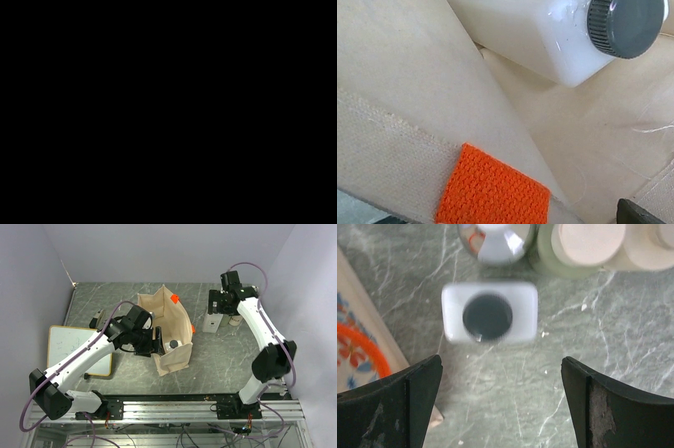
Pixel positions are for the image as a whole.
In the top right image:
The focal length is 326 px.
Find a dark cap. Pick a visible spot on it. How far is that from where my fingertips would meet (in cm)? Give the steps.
Where the fingertips would meet: pixel (548, 202), depth ≈ 14.9 cm
Dark cap: pixel (596, 10), depth ≈ 14.5 cm
Ahead = object depth - fingertip depth = 14.5 - 14.9 = -0.4 cm
Right of the fingertips ≈ 2.2 cm
Down from the fingertips ≈ -8.6 cm
Straight-line distance = √(ahead² + right² + down²) = √((-0.4)² + 2.2² + (-8.6)²) = 8.9 cm
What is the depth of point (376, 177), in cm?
6.6
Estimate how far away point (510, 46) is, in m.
0.19
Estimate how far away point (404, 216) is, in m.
0.07
